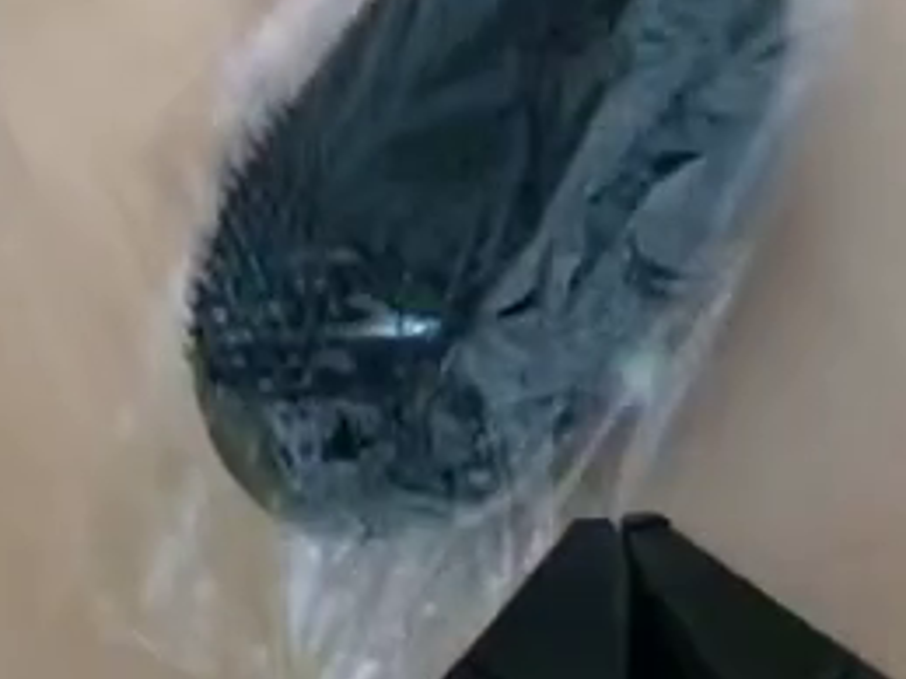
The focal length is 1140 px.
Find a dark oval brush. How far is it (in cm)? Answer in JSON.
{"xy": [491, 183], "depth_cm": 13.8}
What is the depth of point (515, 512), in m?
0.145
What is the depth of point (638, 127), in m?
0.136
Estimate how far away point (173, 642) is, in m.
0.159
